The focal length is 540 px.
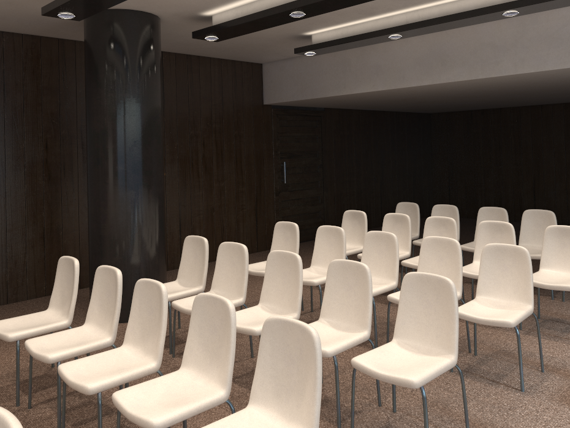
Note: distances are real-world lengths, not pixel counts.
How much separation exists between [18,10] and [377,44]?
4.47 m

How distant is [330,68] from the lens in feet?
25.7

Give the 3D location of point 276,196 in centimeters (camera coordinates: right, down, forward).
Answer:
(-15, -30, 927)

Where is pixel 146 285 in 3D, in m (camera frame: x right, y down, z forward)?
(-0.87, 0.44, 3.45)

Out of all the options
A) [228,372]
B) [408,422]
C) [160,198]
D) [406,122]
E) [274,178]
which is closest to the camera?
[228,372]

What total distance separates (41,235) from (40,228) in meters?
0.08

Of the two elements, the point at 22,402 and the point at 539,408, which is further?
the point at 22,402

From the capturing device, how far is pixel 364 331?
365 centimetres

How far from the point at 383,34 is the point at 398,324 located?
3537mm

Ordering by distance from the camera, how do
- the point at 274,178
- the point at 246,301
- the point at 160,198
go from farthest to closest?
the point at 274,178 > the point at 246,301 > the point at 160,198

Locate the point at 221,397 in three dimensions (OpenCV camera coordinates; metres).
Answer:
(-0.31, 0.90, 2.82)

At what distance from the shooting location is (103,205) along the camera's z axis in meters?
5.44

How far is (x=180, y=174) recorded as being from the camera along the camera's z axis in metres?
7.87

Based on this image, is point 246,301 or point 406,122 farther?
point 406,122

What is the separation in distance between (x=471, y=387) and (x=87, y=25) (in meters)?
4.75

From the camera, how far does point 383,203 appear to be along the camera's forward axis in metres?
11.5

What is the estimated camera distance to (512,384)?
156 inches

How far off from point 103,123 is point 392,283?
3197 millimetres

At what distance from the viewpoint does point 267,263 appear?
4.33 meters

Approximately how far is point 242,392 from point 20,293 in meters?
3.76

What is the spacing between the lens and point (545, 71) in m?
5.78

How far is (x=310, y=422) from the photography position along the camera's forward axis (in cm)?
241

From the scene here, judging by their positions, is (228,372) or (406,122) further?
(406,122)
